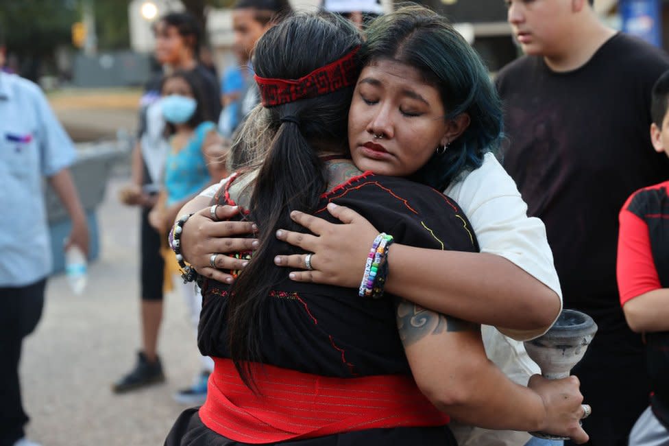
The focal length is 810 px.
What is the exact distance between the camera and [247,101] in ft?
15.7

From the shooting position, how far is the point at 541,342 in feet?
5.84

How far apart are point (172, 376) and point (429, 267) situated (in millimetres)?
4323

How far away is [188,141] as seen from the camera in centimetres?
491

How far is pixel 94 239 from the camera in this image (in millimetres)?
8930

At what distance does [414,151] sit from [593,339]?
1411mm

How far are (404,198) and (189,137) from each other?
347cm

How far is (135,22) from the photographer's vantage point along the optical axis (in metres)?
42.7

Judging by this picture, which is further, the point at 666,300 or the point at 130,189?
the point at 130,189

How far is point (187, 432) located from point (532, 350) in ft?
2.67

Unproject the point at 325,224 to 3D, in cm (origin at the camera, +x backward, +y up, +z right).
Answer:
(-167, 0, -2)

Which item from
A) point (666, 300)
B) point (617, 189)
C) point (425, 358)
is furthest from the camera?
point (617, 189)

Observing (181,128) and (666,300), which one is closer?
(666,300)

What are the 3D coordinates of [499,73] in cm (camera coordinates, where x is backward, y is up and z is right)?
(-338, 62, 69)

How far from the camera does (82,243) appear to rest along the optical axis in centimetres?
448

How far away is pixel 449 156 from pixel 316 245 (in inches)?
17.4

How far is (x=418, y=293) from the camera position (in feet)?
5.29

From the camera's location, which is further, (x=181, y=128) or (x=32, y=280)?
(x=181, y=128)

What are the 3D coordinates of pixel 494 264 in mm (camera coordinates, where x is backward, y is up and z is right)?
(-1598, -82, 315)

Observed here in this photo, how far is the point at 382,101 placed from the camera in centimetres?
177

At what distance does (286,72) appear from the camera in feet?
5.79

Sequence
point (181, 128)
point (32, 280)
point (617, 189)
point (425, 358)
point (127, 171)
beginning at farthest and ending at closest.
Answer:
point (127, 171) → point (181, 128) → point (32, 280) → point (617, 189) → point (425, 358)

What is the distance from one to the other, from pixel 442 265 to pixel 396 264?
0.09 meters
